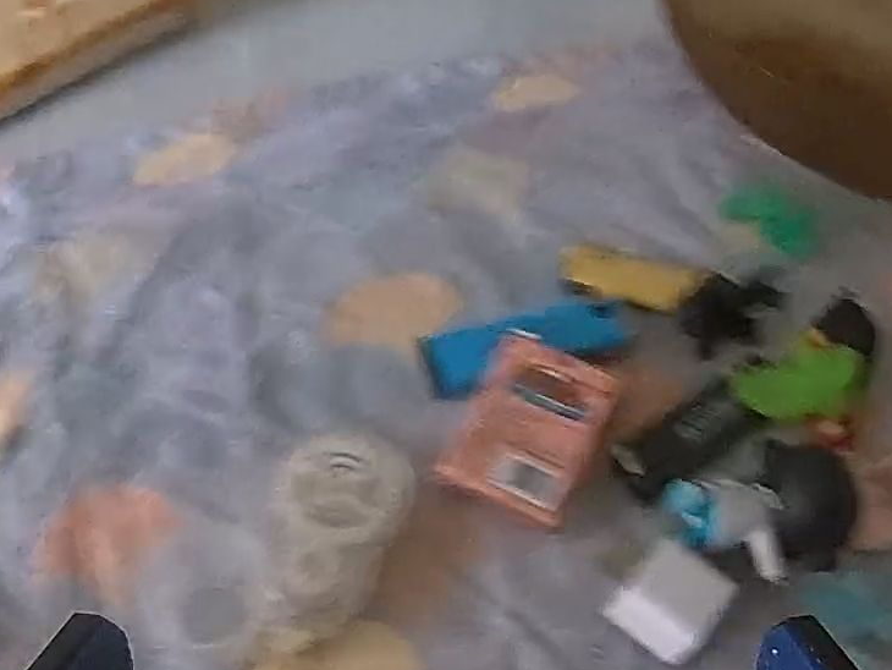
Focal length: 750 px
If you cut the photo in half but wanted to keep the black bar, which half would you throw away, right or left? -> Left.
In a selfie-style mirrored version of this photo, is the black bar on the left side? -> Yes.
If a horizontal line swept up the image from its bottom edge, which would it touch first, the yellow lighter near (626, 279) or the black bar? -> The black bar.
To shift a zoomed-in viewing window from the white charger cube near (669, 616) over to the blue lighter near (522, 340), would the window move right or left? -> Left.
If this image were a map with north pointing up, which of the yellow lighter near (626, 279) or the black bar would lie further north? -> The yellow lighter.
Someone facing the camera is told to glance toward the white charger cube near (669, 616). With 12 o'clock straight ahead, should they glance nearer 3 o'clock or 9 o'clock? -> 9 o'clock.
